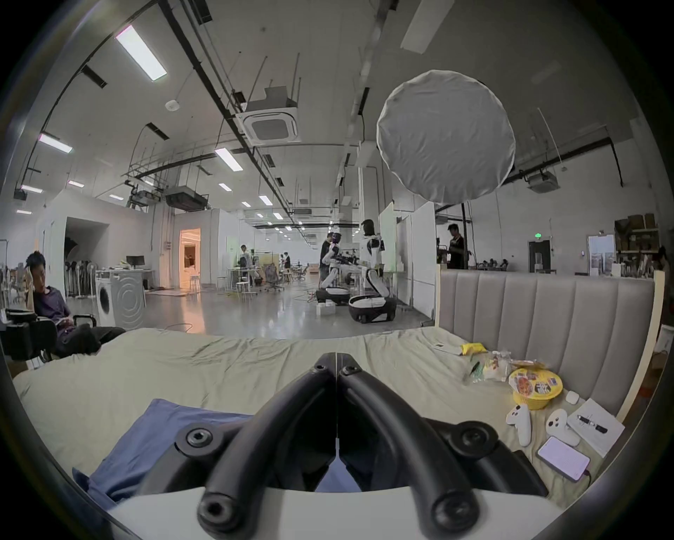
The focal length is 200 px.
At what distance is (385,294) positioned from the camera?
2958 millimetres

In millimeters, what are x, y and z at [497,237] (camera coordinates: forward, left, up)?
(5837, -5986, 1232)

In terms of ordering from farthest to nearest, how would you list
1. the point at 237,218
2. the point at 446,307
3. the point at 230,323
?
the point at 237,218, the point at 230,323, the point at 446,307

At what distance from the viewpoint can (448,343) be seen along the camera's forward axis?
2.694ft

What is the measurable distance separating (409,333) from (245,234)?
732.1cm

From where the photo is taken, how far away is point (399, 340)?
938 mm

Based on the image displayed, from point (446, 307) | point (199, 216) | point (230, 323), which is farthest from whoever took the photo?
point (199, 216)

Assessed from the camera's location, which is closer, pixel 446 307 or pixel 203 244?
pixel 446 307

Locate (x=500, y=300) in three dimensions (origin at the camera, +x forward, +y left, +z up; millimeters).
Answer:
(617, -654, -118)

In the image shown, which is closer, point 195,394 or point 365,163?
point 195,394

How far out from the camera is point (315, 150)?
19.395 ft

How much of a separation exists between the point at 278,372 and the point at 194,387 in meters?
0.309

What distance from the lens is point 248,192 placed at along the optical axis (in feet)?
22.662

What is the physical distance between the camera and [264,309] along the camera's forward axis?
385.7 centimetres

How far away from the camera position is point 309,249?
7360 mm

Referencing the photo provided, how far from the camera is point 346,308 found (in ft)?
12.514

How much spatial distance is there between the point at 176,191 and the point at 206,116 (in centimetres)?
275.7

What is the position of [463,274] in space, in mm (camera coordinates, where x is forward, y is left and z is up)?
(868, -632, -22)

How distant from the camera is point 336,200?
767.0cm

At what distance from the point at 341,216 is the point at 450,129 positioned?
663.3 cm

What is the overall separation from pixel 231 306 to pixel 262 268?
2.186 meters

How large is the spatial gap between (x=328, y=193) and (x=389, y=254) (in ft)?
16.102

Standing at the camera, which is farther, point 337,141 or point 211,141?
point 337,141
